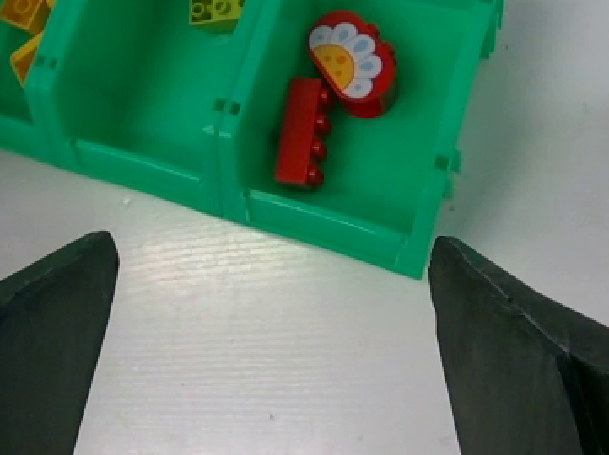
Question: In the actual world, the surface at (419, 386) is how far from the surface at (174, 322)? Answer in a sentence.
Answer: The actual distance between the surface at (419, 386) and the surface at (174, 322) is close to 15.5 cm.

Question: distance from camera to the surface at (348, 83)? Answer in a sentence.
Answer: In camera coordinates, the surface at (348, 83) has a depth of 37.8 cm.

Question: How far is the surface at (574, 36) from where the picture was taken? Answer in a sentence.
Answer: From the lens, the surface at (574, 36) is about 38.6 cm away.

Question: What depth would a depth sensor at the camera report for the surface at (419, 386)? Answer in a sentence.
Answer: The surface at (419, 386) has a depth from the camera of 38.3 cm.

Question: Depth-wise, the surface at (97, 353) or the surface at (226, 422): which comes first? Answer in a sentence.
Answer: In this photo, of the surface at (97, 353) and the surface at (226, 422), the one closer to the camera is the surface at (97, 353).

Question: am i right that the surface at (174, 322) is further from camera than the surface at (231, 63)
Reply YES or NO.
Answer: YES

